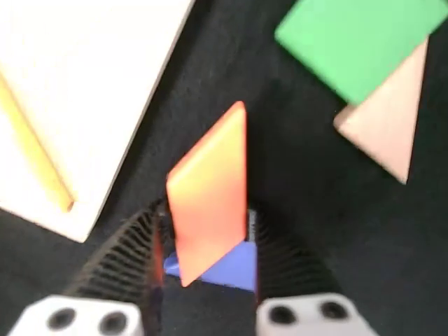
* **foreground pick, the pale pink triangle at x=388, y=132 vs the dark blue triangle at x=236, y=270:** The pale pink triangle.
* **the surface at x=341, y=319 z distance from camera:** 0.072 meters.
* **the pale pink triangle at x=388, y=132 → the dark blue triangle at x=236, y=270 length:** 0.080 meters.
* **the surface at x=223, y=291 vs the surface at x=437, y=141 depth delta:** 0.036 meters.
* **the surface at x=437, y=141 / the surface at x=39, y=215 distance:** 0.157 meters.
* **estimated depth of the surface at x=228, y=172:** 0.109 meters.
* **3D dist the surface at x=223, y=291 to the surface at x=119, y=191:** 0.070 meters.
